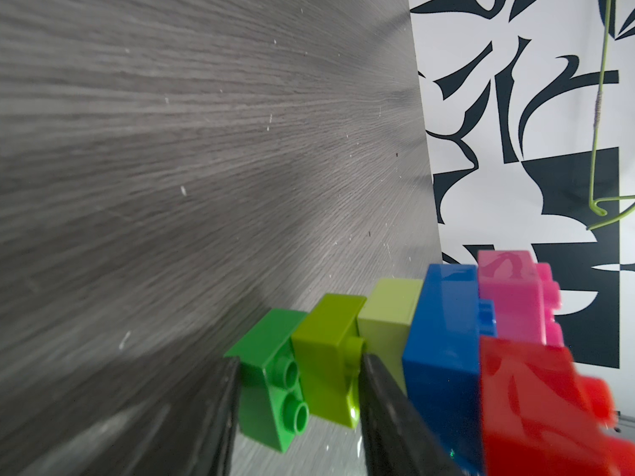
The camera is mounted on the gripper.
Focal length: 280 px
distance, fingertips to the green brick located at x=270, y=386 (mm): 20
